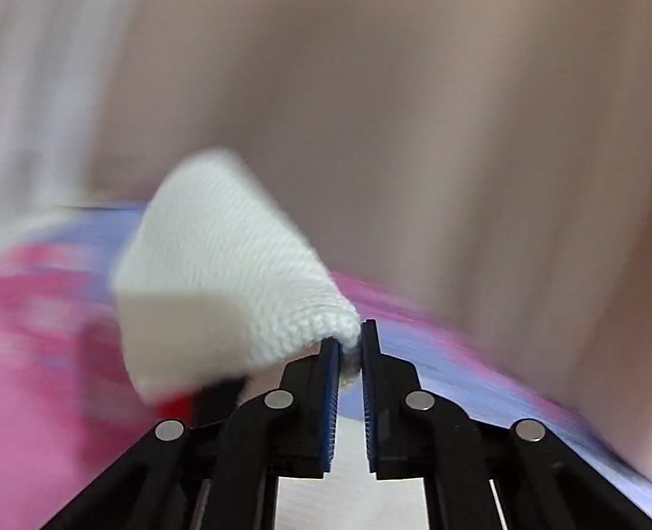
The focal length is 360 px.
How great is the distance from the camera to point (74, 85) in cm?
23.8

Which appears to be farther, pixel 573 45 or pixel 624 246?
pixel 624 246

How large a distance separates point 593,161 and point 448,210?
172 millimetres

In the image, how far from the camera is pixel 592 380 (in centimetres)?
40.3

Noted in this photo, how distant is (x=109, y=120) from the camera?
29.1cm

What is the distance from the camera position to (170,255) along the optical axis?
0.482 feet

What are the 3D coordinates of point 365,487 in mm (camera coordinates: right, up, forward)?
(30, -190, 262)

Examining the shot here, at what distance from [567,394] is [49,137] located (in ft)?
2.51

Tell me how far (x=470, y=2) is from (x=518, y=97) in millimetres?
100

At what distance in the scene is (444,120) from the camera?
0.31 m

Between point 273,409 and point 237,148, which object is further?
point 237,148

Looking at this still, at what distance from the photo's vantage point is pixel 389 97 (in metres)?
0.31

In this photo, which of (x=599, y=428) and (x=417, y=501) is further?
(x=599, y=428)

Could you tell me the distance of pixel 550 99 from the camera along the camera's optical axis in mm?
257

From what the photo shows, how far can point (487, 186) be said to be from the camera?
34.4cm

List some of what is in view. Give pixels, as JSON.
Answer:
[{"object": "sweater", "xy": [229, 267]}]

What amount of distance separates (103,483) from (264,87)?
36.3 cm

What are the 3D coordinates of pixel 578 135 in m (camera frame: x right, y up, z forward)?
(0.236, 0.118, 0.259)
